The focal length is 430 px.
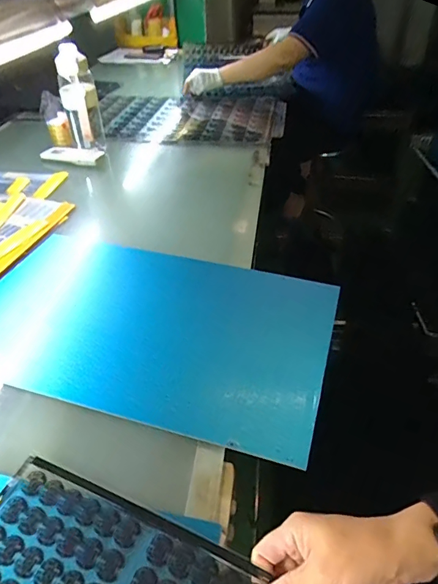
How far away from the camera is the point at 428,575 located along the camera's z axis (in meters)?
0.320

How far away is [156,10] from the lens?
1531 mm

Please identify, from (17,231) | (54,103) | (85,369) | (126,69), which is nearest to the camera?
(85,369)

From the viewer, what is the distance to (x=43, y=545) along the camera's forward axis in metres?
0.378

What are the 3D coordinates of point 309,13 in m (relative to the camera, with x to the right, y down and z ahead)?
(0.237, -0.727, 1.114)

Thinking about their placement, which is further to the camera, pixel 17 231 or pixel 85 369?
pixel 17 231

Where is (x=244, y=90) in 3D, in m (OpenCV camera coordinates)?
(0.077, -0.614, 1.300)

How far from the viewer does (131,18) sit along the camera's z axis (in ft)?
5.153

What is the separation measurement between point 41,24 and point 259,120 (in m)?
0.535

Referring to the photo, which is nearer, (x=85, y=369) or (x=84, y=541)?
(x=84, y=541)

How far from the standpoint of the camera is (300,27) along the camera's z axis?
1234 mm

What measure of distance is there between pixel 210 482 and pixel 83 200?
81.1 centimetres

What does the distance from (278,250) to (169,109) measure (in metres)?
0.716

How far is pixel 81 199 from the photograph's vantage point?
3.418 feet

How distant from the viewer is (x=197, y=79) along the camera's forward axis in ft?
3.936

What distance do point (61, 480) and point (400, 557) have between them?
307 mm

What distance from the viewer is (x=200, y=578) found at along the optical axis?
35.4cm

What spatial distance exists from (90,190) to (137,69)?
2.885ft

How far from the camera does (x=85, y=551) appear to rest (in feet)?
1.225

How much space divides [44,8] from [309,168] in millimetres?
1288

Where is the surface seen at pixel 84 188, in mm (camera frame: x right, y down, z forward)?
(-322, -249, 1024)

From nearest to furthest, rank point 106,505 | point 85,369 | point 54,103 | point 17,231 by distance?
point 106,505
point 85,369
point 17,231
point 54,103
